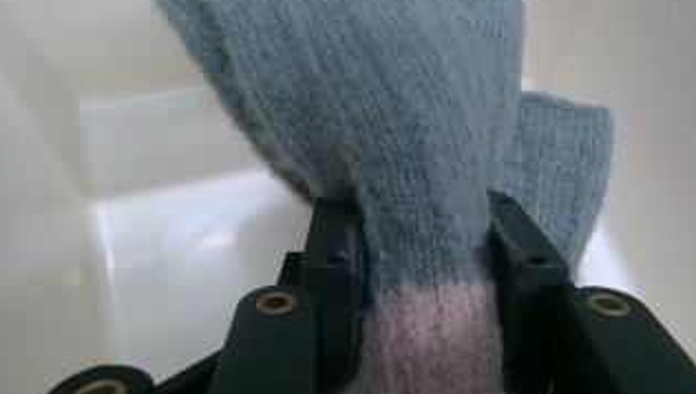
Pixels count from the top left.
Work out which of the spot at (x=224, y=202) and the spot at (x=575, y=295) is closer to the camera.
spot at (x=575, y=295)

Quick sanity check: the spot at (x=549, y=133) more than 0.19 metres out from the camera? Return a boolean.
false

From where this photo was taken, how far away is the spot at (x=127, y=268) (m)? Leave out the unit.
0.200

In the actual world, the spot at (x=575, y=295) is how far from the spot at (x=127, y=268) (m)? Leave out the unit.
0.180

closer to camera: the spot at (x=418, y=94) or the spot at (x=213, y=195)?
spot at (x=418, y=94)

How far away does the spot at (x=149, y=277) sit from the point where this was shot (m)? Leave out the unit.
0.199

